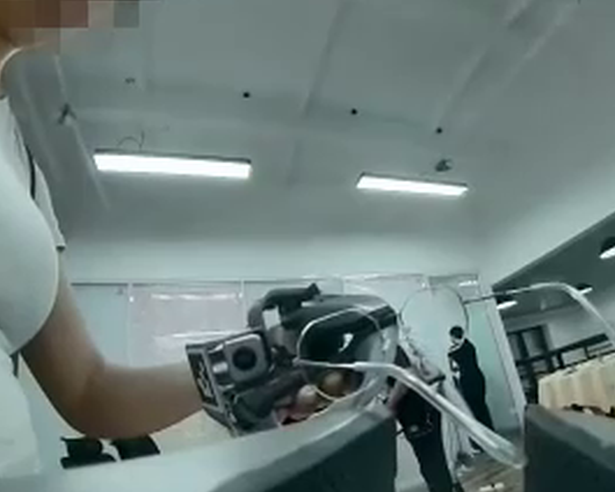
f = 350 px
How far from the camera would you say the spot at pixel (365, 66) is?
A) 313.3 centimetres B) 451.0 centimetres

A

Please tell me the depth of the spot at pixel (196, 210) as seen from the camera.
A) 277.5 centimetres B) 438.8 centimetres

B

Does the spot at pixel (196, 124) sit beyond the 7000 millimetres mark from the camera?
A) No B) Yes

A

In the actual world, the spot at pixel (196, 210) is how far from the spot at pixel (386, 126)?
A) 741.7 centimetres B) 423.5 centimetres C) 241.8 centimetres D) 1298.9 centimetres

C

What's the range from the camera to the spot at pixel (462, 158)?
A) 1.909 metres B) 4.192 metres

B

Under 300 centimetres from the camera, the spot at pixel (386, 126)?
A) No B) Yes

A

